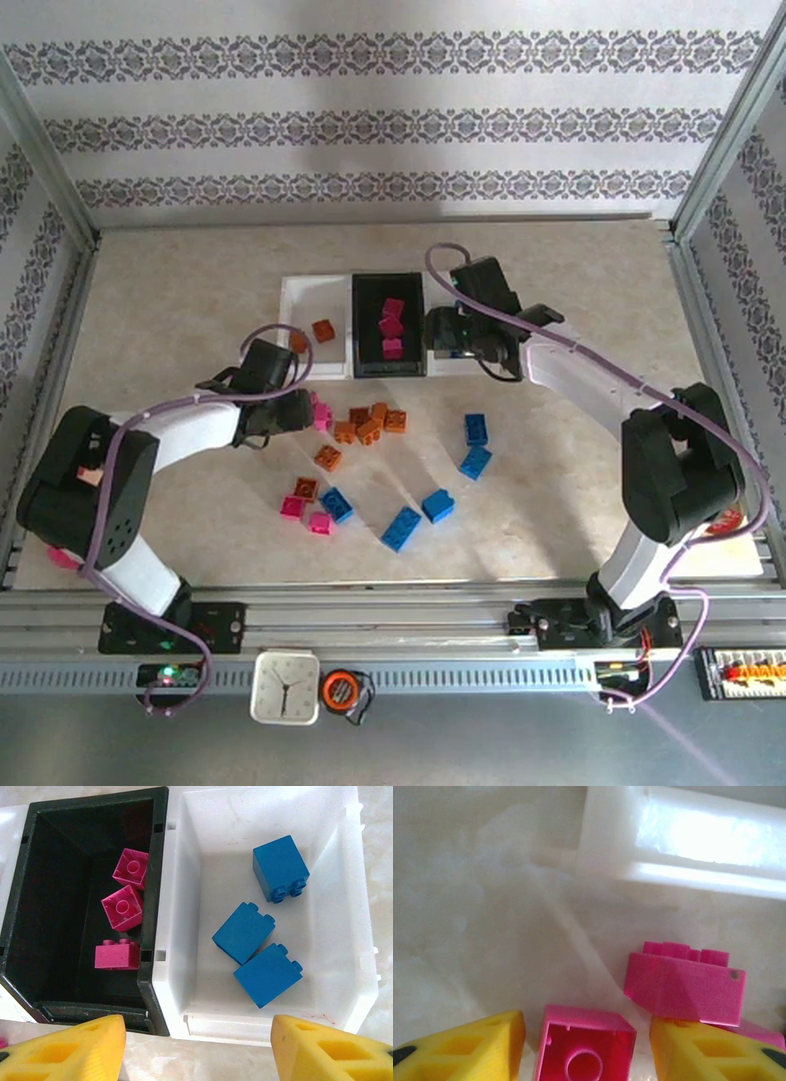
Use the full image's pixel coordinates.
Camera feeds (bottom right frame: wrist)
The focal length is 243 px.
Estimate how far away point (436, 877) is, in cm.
9.4
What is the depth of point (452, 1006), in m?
0.094
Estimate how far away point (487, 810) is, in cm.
9.7
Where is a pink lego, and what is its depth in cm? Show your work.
Position in the image: (584, 1049)
Edge pixels: (539, 1042), (632, 1052)
Apparent size = sqrt((632 - 539)^2 + (1052 - 1042)^2) = 94 px
Real size: about 3.1 cm
Depth = focal length * real size / apparent size = 243 * 3.1 / 94 = 8.0 cm
